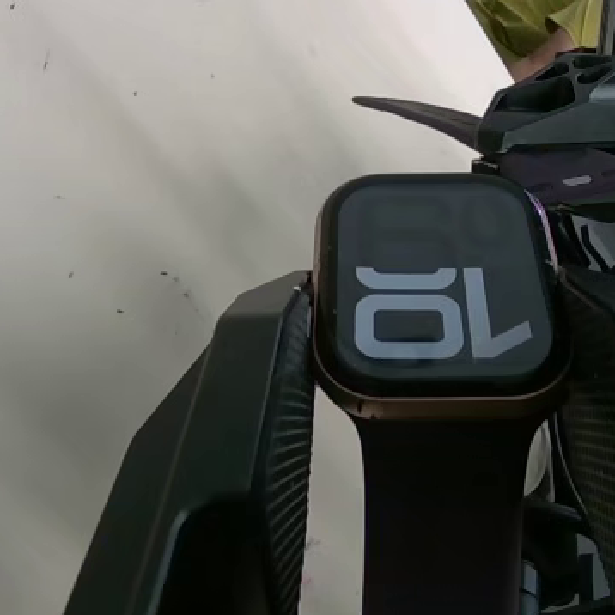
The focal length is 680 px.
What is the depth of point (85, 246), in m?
0.158
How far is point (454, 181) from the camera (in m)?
0.108
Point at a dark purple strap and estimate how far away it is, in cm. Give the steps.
Location: (442, 483)
Edge pixels: (366, 529), (519, 529)
Apparent span = 519 - 366 = 153 px
Actual span ≈ 2.1 cm
Depth = focal length · actual span / apparent span = 680 · 2.1 / 153 = 9.3 cm
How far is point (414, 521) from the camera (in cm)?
9.1
